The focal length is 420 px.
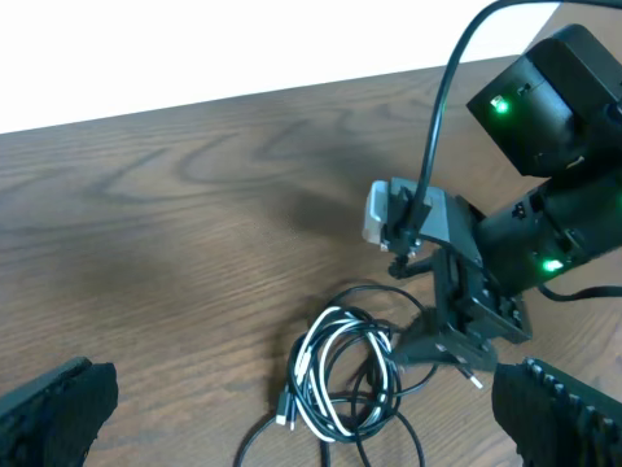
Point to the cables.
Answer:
[344,382]

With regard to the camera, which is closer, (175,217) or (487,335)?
(487,335)

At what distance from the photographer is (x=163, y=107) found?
0.53 m

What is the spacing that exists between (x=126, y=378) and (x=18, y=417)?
322 mm

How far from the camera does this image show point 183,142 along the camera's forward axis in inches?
19.96

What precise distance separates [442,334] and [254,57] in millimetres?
424

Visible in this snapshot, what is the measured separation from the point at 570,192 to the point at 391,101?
1.557 ft

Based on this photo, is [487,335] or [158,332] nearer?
[487,335]

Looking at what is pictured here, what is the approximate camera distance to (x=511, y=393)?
0.289 ft

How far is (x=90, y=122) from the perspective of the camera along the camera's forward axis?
18.92 inches

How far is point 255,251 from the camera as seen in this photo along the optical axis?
0.46 meters

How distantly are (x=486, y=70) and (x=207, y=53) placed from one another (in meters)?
0.58

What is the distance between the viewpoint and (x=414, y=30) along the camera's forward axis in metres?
0.66

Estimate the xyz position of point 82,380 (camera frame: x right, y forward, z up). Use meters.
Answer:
(-0.043, 0.079, -0.028)

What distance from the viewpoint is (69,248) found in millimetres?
397

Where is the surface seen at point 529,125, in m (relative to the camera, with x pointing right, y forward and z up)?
(0.119, 0.230, 0.059)

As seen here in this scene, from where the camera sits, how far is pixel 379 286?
0.47 meters
